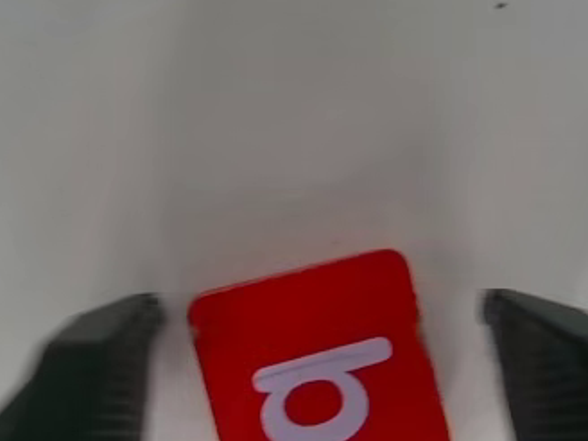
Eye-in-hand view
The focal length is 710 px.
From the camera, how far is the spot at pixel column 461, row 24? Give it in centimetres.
Around 11.0 centimetres
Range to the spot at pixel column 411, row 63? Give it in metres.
Around 0.109 metres
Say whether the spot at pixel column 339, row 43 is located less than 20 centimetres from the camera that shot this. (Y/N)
Y
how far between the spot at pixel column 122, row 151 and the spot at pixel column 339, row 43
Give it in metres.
Around 0.036 metres
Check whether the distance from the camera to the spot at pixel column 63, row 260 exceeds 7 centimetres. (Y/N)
Y
